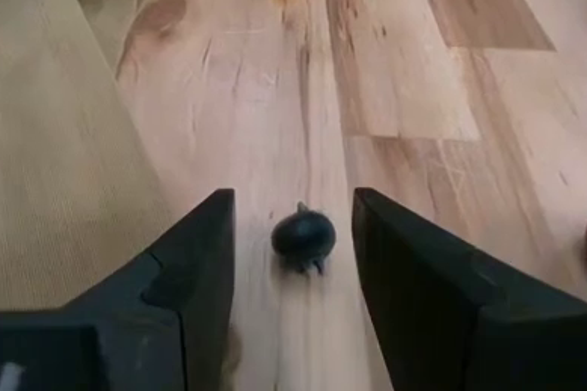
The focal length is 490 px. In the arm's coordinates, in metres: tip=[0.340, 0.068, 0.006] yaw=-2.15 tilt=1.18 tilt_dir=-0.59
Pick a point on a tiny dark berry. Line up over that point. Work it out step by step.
Tiny dark berry: at (304, 236)
Spot straight below the gripper: (297, 228)
Gap right in the image ≈ 0.002 m
Gap up in the image ≈ -0.003 m
Image right, in the arm's axes = (cos(yaw), sin(yaw)) = (cos(-2.15), sin(-2.15)) = (-0.547, -0.837)
Image up, in the arm's axes = (-sin(yaw), cos(yaw)) = (0.837, -0.547)
Move = gap right · image right + gap up · image up = 0.002 · (-0.547, -0.837) + (-0.003) · (0.837, -0.547) = (-0.004, 0.000) m
Target = tip + move = (0.340, 0.068) + (-0.004, 0.000) = (0.336, 0.068) m
Distance to move = √((-0.004)² + 0.000²) = 0.004 m
Lined up before moving (within 0.02 m)? 0.004 < 0.02, so yes
